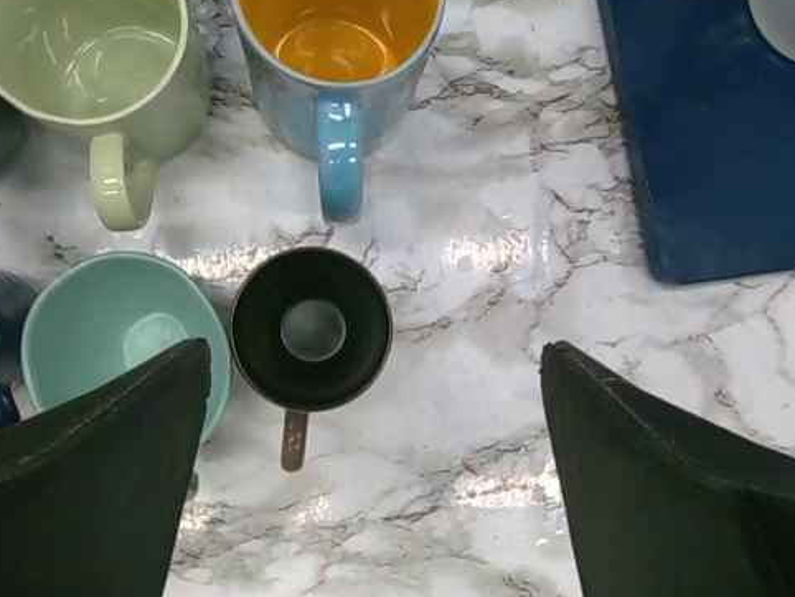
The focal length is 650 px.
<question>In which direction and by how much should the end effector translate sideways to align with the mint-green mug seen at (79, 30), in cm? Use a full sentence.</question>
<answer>Centering the tool tip on the mint-green mug seen at (79, 30) calls for a sideways translation of 15.7 centimetres left.</answer>
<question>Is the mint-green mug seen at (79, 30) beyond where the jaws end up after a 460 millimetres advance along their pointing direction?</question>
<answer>Nope.</answer>
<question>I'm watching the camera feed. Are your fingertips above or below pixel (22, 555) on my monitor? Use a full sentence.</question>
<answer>The fingertips appear above pixel (22, 555) in the photo.</answer>
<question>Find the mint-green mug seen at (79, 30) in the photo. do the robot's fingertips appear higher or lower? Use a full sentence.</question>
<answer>The robot's fingertips are lower in the photo.</answer>
